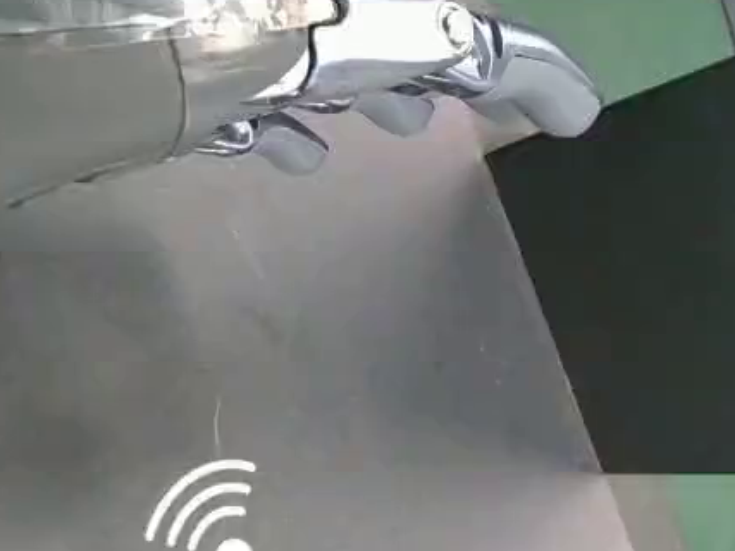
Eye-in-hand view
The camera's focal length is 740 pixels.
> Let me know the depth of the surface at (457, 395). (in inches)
About 9.6 inches
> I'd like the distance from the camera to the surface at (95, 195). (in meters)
About 0.173 meters
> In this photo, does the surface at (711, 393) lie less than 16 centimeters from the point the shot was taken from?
No
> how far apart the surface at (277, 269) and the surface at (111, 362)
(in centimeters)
About 5.4 centimeters
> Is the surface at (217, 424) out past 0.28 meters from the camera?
No
